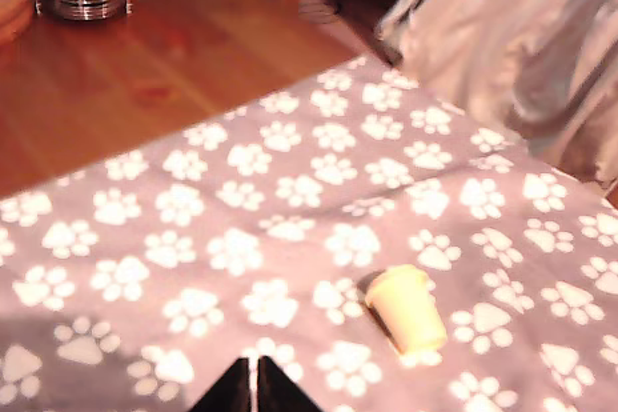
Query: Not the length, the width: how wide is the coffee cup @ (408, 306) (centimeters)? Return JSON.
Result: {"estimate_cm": 3.4}
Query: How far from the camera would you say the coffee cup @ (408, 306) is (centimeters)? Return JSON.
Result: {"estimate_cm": 32.2}
